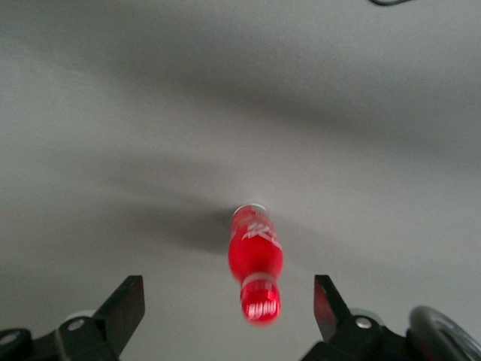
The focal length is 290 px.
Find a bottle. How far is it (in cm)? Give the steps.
Location: (256, 259)
Edges: (229, 264), (282, 264)
Size in pixels = 282 − 229 = 53 px
Physical size ≈ 4.5 cm
Depth = focal length × physical size / size in pixels = 290 × 4.5 / 53 = 24.6 cm
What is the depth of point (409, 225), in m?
0.374
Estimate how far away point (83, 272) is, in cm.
37.1
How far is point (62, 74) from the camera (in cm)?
32.9
